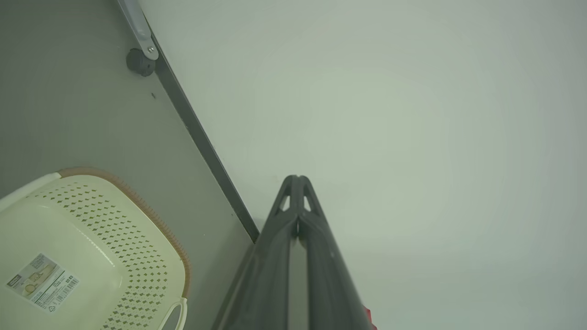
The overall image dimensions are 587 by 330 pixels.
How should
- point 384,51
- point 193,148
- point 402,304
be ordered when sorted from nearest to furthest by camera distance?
1. point 384,51
2. point 193,148
3. point 402,304

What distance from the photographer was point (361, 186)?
70.5 centimetres

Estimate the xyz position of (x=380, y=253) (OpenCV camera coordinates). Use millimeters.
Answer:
(323, 291, 831)

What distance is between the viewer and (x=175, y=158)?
64.8 cm

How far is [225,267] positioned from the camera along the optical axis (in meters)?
0.76

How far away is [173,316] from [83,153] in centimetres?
36.3

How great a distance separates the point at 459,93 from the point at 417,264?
24.25 inches

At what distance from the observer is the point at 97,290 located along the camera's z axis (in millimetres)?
378

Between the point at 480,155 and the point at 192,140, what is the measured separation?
33.24 inches

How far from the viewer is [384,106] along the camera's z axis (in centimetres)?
57.1

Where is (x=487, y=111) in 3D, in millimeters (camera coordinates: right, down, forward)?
(467, -156, 522)

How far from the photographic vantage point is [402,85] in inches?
21.11

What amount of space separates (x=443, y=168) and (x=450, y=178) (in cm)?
4.1

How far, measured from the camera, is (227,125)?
0.69 meters

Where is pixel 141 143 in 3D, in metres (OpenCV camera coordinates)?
(-0.386, -0.082, 0.554)

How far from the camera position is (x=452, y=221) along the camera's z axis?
27.53 inches

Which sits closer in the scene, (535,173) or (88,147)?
(88,147)

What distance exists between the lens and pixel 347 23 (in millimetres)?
494

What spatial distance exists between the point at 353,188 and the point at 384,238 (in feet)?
0.78

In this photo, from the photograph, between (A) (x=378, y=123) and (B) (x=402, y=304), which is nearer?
(A) (x=378, y=123)

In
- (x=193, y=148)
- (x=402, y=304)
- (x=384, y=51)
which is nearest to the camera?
(x=384, y=51)

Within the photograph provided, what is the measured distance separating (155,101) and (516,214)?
1.10 meters

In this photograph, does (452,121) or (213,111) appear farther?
(213,111)
